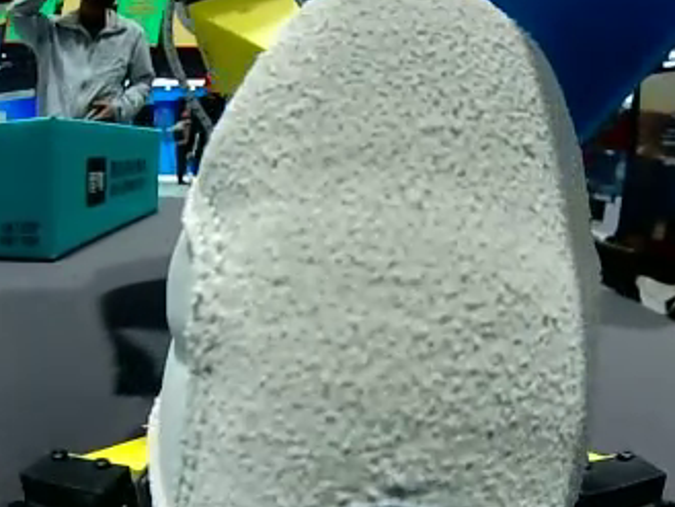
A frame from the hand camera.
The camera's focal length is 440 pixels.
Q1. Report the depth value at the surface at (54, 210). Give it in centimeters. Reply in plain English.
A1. The estimated depth of the surface at (54, 210) from the camera is 35.9 centimeters.

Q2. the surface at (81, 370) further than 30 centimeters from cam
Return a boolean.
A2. False

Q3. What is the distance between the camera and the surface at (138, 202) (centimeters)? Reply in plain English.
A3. Looking through the camera, the surface at (138, 202) is about 60.7 centimeters away.

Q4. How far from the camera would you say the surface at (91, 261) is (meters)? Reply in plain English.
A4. From where the picture was taken, the surface at (91, 261) is about 0.379 meters away.

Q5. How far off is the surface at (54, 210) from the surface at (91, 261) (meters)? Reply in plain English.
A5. The vector from the surface at (91, 261) to the surface at (54, 210) has a length of 0.065 meters.

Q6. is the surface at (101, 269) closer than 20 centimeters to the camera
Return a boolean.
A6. False

